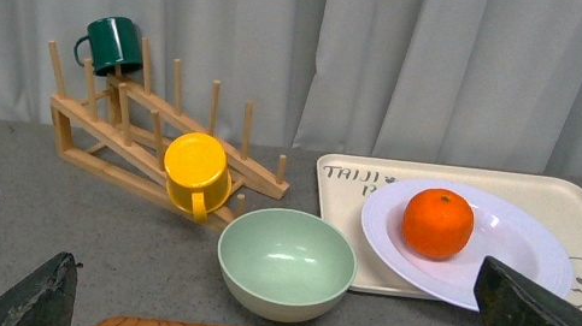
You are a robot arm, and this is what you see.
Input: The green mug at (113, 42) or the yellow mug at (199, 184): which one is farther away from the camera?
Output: the green mug
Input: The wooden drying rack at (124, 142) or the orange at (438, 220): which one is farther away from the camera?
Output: the wooden drying rack
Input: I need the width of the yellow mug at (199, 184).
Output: about 6.7 cm
